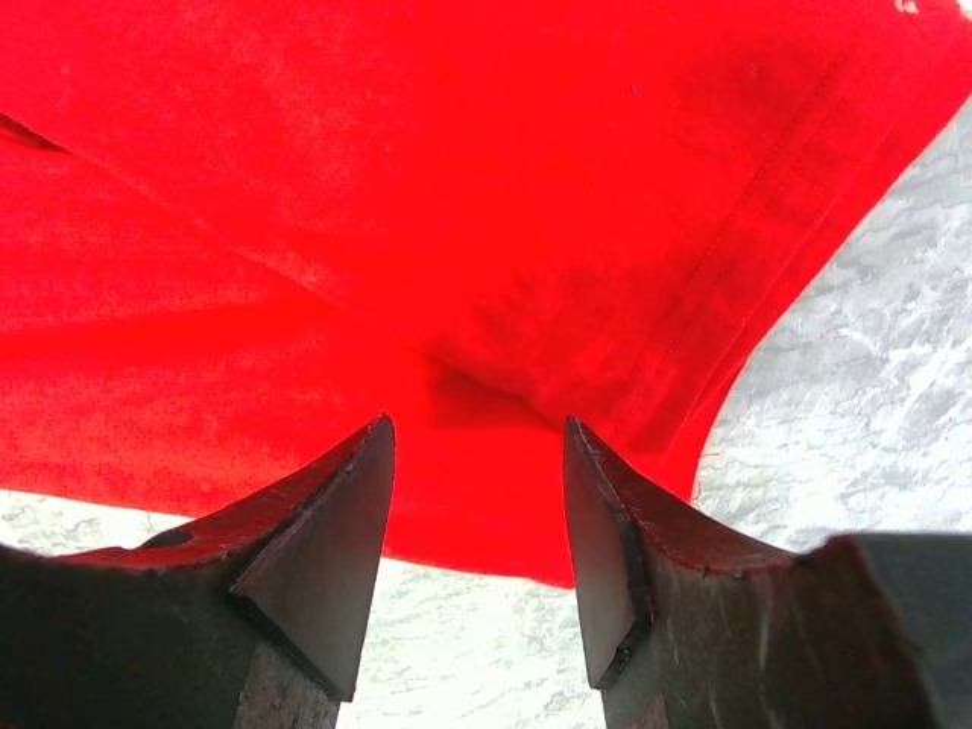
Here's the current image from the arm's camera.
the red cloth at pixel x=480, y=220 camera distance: 16 cm
